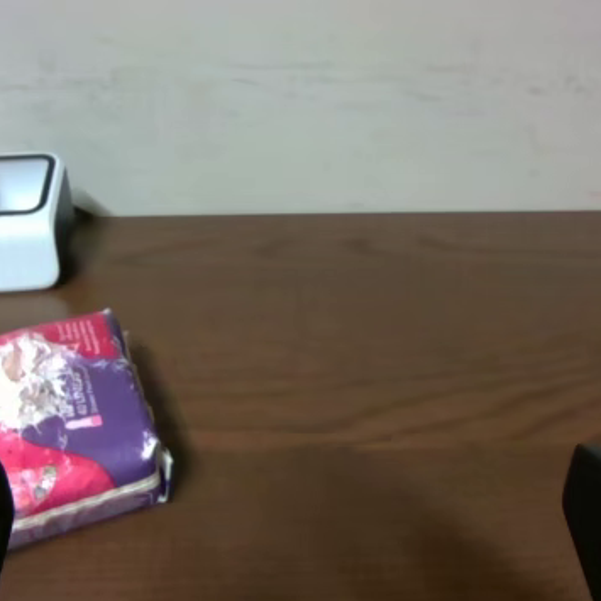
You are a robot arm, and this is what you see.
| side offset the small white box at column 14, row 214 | 22 centimeters to the left |
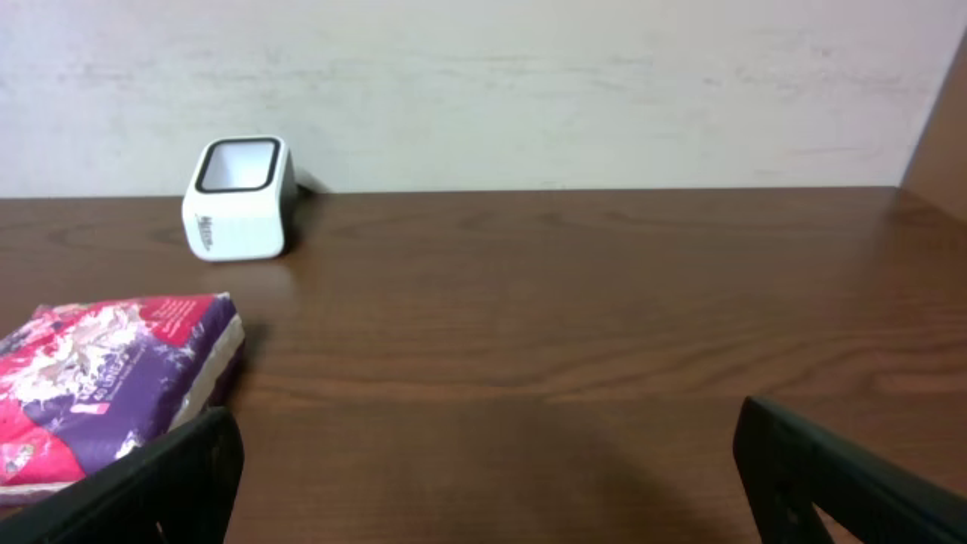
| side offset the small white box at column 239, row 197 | 22 centimeters to the left |
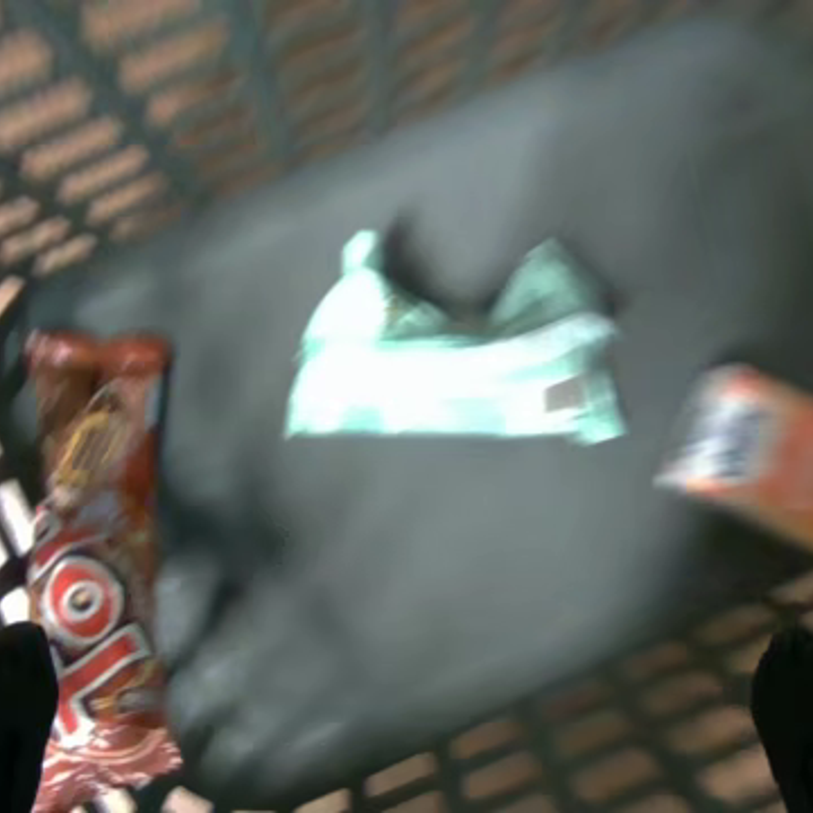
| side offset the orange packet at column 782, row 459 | 15 centimeters to the right |
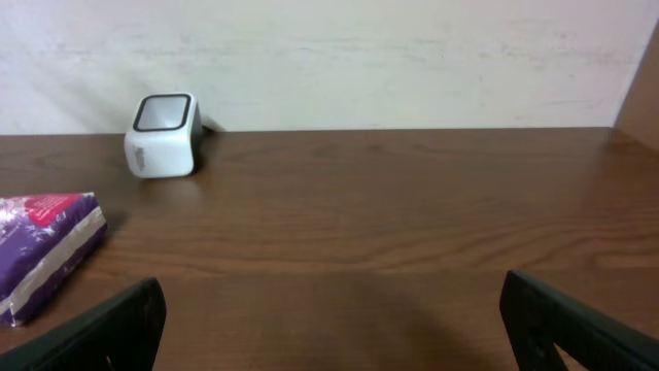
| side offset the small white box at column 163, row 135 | 22 centimeters to the left |
